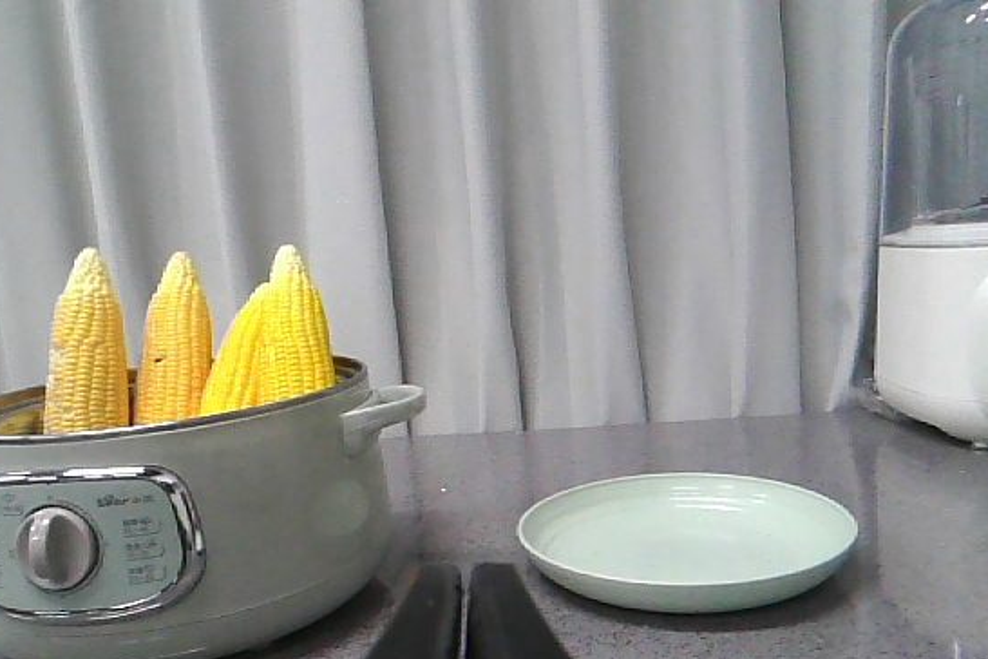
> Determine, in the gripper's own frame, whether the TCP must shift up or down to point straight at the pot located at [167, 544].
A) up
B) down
B
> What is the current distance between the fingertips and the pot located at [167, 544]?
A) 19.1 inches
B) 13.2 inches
B
